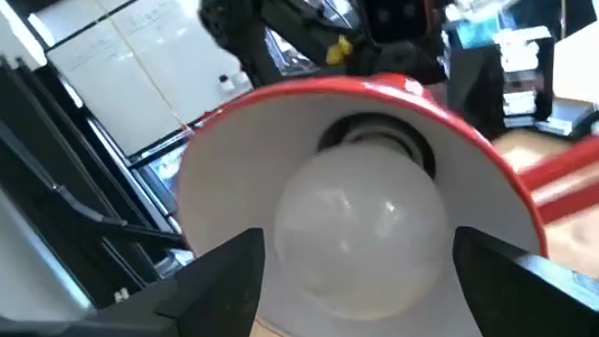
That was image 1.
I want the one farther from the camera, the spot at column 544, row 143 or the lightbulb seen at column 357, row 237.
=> the spot at column 544, row 143
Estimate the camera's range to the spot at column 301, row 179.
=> about 11.6 centimeters
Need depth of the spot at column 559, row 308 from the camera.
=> about 5.9 centimeters
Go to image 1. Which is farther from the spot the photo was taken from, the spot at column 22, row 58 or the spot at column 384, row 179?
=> the spot at column 22, row 58
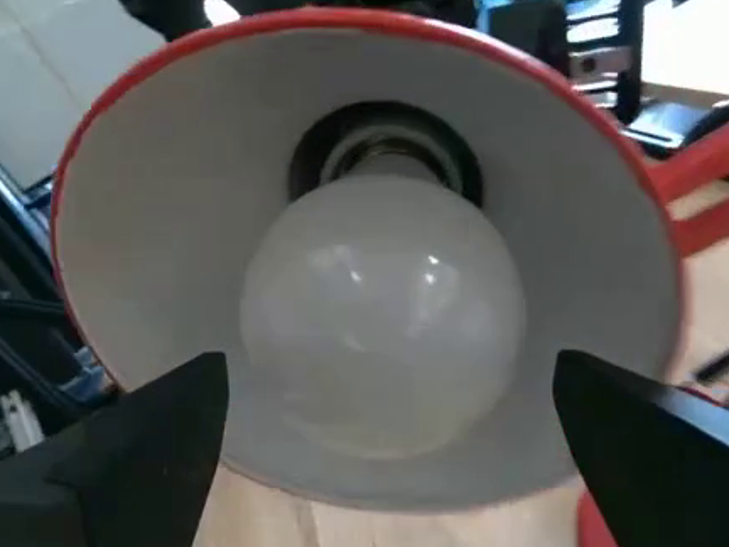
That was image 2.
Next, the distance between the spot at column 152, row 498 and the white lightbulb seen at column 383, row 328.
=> about 4.7 centimeters
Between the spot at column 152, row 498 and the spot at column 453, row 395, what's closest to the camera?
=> the spot at column 152, row 498
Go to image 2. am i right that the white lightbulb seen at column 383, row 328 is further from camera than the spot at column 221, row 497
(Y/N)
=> N
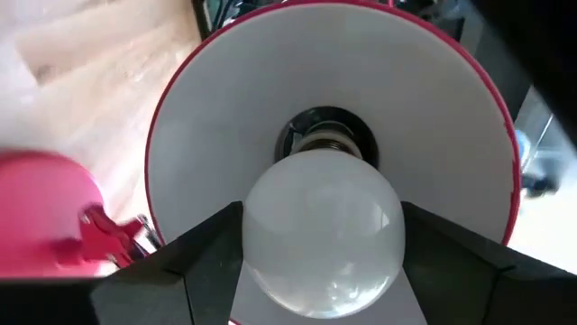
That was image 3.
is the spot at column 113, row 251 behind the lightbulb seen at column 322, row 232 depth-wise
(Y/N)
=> Y
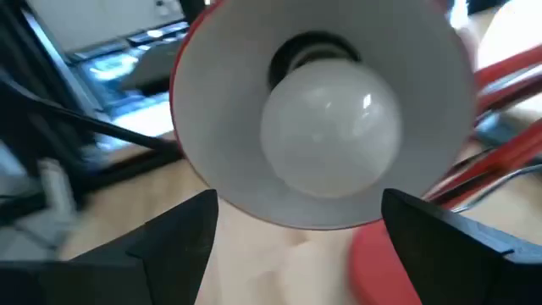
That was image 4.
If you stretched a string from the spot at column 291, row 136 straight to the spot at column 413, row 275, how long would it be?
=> about 6.3 centimeters
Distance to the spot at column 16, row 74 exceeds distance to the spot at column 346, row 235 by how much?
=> about 169.6 centimeters
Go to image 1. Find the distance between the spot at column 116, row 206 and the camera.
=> about 275.3 centimeters
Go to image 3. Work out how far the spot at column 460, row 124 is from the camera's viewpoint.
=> about 10.1 centimeters
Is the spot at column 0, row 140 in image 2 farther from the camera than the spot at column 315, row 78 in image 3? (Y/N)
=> Y
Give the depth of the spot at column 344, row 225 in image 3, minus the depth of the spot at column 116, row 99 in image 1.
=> -256.8 centimeters
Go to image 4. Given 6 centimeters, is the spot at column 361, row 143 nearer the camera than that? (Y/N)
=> N
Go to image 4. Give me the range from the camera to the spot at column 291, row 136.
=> about 11.0 centimeters
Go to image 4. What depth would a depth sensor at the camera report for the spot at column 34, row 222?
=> about 58.3 centimeters
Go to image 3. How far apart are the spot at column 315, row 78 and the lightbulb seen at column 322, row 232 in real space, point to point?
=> about 6.0 centimeters
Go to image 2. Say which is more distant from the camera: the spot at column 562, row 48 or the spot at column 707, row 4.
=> the spot at column 707, row 4
